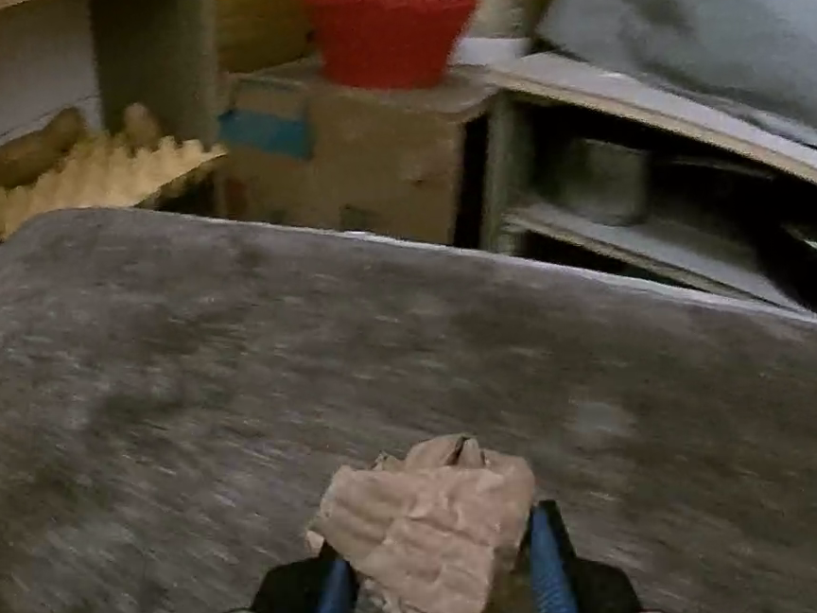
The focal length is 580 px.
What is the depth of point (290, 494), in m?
0.23
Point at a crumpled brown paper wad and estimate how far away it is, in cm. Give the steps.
Position in the image: (432, 539)
Edges: (323, 493), (509, 571)
Size in the image = √((509 - 323)² + (571 - 493)²) = 202 px
True size ≈ 4.0 cm
Depth = focal length · true size / size in the image = 580 · 4.0 / 202 = 11.5 cm
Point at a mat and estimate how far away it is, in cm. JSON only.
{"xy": [158, 407], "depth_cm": 25.8}
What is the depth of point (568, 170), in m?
0.77
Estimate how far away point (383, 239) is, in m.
0.37
